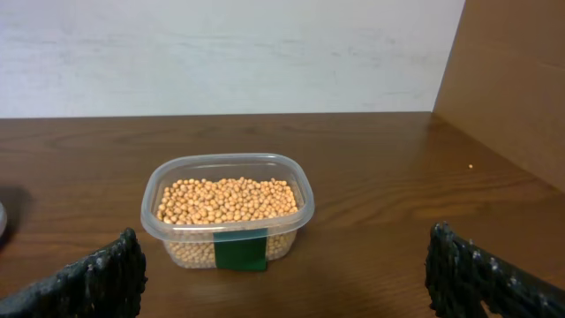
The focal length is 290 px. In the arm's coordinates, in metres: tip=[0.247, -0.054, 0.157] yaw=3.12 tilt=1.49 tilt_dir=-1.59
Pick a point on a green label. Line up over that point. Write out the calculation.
Green label: at (240, 254)
Going straight down, the gripper lands: below the image
Error right in the image: about -0.033 m
Error up in the image: about 0.119 m
Image right, in the arm's axes = (cos(yaw), sin(yaw)) = (cos(3.12), sin(3.12)) = (-1.000, 0.022)
Image up, in the arm's axes = (-sin(yaw), cos(yaw)) = (-0.022, -1.000)
Move = error right * image right + error up * image up = -0.033 * (-1.000, 0.022) + 0.119 * (-0.022, -1.000) = (0.030, -0.120) m
New position = tip + move = (0.247, -0.054) + (0.030, -0.120) = (0.277, -0.174) m
Length of the move = sqrt(0.030^2 + (-0.120)^2) = 0.124 m
Lined up to begin with (within 0.02 m)? 0.124 >= 0.02, so no
